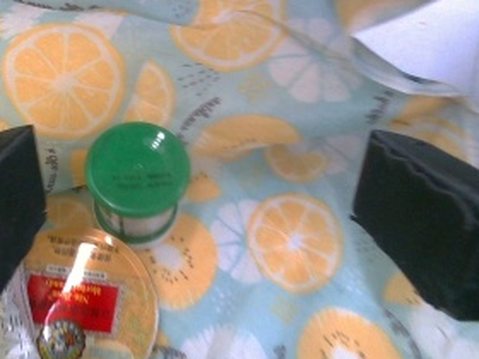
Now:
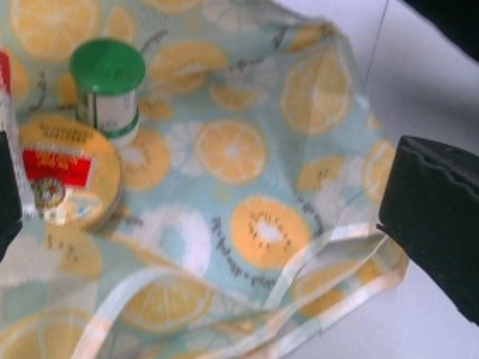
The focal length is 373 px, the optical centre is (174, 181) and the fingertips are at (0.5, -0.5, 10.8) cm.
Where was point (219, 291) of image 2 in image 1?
out of view
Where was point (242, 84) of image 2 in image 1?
[309, 145]
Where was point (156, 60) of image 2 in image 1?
[203, 138]
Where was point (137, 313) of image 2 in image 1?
out of view
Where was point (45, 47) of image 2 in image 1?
[54, 120]
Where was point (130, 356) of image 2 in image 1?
out of view
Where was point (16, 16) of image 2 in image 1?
[12, 80]
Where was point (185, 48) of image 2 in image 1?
[243, 124]
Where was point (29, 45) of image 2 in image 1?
[33, 118]
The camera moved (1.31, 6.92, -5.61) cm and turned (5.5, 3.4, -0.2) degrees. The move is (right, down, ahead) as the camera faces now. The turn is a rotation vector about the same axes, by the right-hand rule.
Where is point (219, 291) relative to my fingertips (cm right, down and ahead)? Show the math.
Same point in image 1: out of view, so can't triangulate
Depth by eye ≈ 17.9 cm
Right of the camera = (x - centre x) * depth / focal length = (219 - 174) * 17.9 / 373 = 2.2 cm
Down from the camera = (y - centre y) * depth / focal length = (291 - 181) * 17.9 / 373 = 5.3 cm
From the fingertips = (right, down, depth) - fingertips = (2.2, 5.3, 17.9) - (0.5, -0.5, 10.8) = (1.7, 5.8, 7.1) cm
Between the fingers? no
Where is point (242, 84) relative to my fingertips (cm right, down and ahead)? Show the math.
Same point in image 1: (309, 145)
Lens distortion: small
With the camera's turn undone = (309, 145) rotated by (-5.5, -3.4, 0.2) degrees = (284, 182)
Shift in y = 182 - 84 = 98 px
Pixels from centre = 182 - 181 = 1 px
Depth = (focal length * move down - pixels from centre * move ahead) / shift = (373 * 6.92 - 1 * (-5.61)) / 98 = (2581.16 - (-5.61)) / 98 = 2586.77 / 98 = 26.4 cm
Right of the camera = (x - centre x) * depth / focal length = (242 - 174) * 26.4 / 373 = 4.8 cm
Down from the camera = (y - centre y) * depth / focal length = (84 - 181) * 26.4 / 373 = -6.9 cm
From the fingertips = (right, down, depth) - fingertips = (4.8, -6.9, 26.4) - (0.5, -0.5, 10.8) = (4.3, -6.4, 15.6) cm
Between the fingers? no
